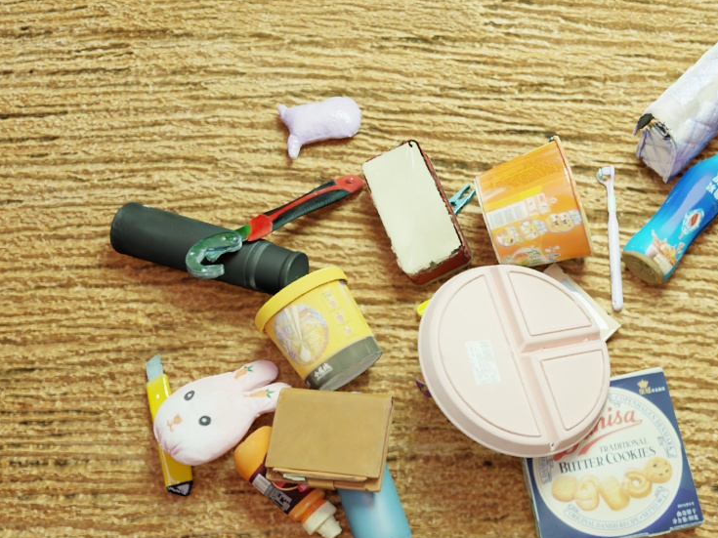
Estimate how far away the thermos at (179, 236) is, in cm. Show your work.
Edges: (112, 218), (307, 273)
True size across the view ≈ 24.8 cm
Size in pixels = √((307 - 112)² + (273 - 218)²) = 203 px
Focal length ≈ 900 px
Distance = focal length · true size / size in pixels = 900 · 24.8 / 203 = 110.0 cm
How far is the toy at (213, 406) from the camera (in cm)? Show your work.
Edges: (161, 448), (278, 369)
True size across the view ≈ 16.4 cm
Size in pixels = √((278 - 161)² + (448 - 369)²) = 141 px
Distance = focal length · true size / size in pixels = 900 · 16.4 / 141 = 104.7 cm
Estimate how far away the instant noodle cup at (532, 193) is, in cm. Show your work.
Edges: (551, 137), (589, 254)
True size across the view ≈ 14.8 cm
Size in pixels = √((589 - 551)² + (254 - 137)²) = 123 px
Distance = focal length · true size / size in pixels = 900 · 14.8 / 123 = 108.3 cm
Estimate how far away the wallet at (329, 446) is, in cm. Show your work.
Edges: (269, 442), (388, 441)
True size across the view ≈ 13.0 cm
Size in pixels = √((388 - 269)² + (442 - 441)²) = 119 px
Distance = focal length · true size / size in pixels = 900 · 13.0 / 119 = 98.3 cm
